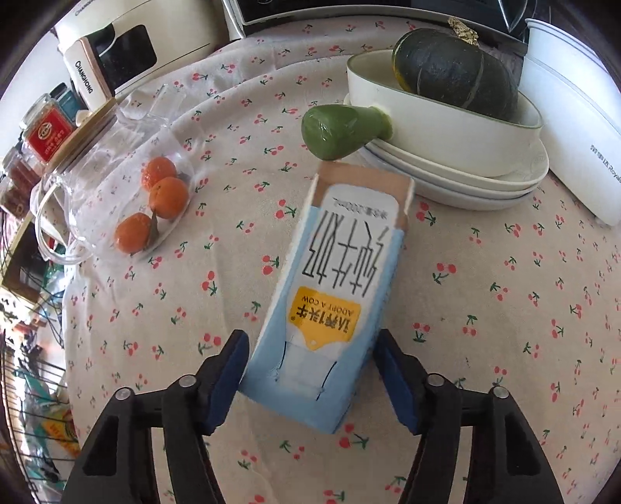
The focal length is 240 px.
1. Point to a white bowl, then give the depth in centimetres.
<446, 128>, 9 centimetres
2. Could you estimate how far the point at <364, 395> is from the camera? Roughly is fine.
11 centimetres
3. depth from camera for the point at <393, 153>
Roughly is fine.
12 centimetres
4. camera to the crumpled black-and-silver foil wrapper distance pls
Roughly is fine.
not found
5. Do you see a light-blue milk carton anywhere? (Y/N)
Y
